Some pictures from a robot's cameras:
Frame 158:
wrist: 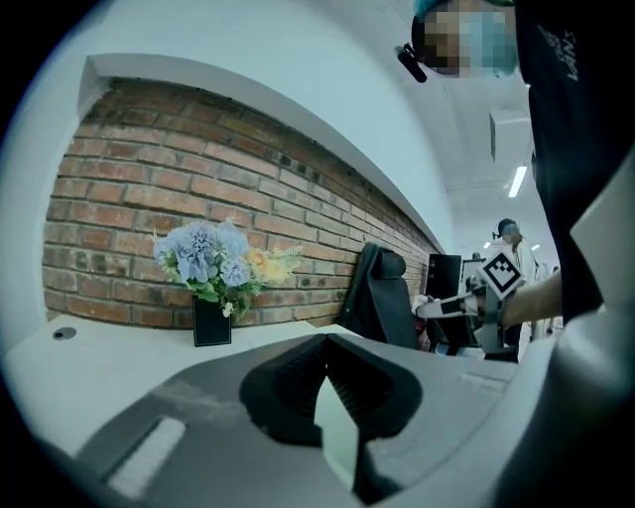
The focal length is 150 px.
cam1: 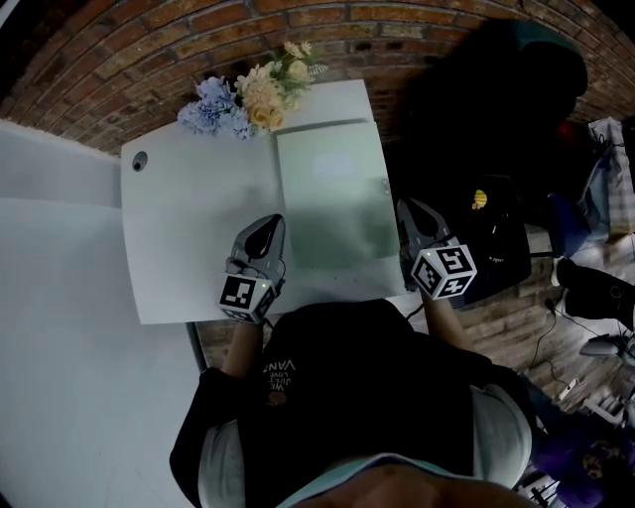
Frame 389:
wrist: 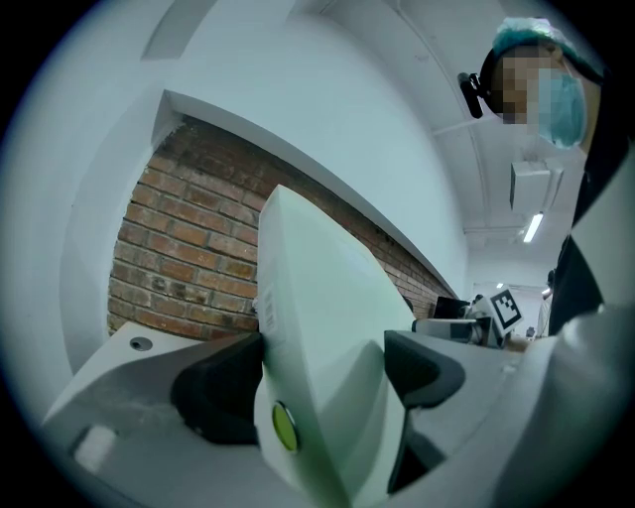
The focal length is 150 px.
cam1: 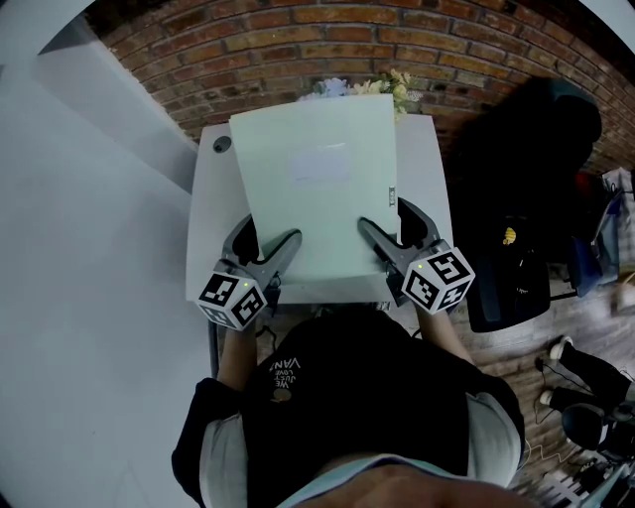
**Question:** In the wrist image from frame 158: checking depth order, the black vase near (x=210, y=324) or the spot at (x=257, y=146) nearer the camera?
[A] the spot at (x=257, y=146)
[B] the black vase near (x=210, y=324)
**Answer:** B

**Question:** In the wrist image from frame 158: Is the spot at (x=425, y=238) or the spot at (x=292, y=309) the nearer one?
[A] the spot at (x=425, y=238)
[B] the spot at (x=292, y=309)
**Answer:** B

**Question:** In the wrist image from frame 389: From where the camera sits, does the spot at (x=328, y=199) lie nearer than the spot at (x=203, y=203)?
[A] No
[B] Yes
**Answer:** A

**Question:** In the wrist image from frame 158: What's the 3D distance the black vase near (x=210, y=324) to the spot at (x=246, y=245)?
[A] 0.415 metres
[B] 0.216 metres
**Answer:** B

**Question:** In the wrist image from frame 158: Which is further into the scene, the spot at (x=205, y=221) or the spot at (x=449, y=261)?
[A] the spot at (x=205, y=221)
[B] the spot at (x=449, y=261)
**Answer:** B

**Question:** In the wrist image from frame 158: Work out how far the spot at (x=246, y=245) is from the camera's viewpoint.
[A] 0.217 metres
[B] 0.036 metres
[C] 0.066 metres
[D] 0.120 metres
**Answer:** A

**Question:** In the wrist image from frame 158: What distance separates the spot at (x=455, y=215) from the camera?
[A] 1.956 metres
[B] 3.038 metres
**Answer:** B

